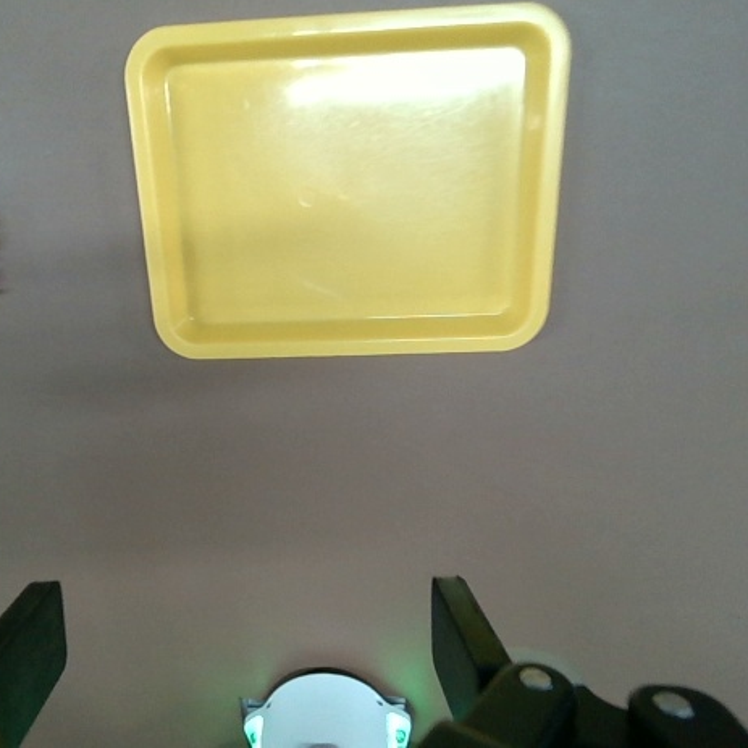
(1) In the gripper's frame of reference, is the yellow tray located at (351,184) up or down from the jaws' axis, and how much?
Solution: Nudge it 164 mm up.
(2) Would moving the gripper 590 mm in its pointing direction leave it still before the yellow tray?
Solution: nope
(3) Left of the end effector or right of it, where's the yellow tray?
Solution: I'm going with right.
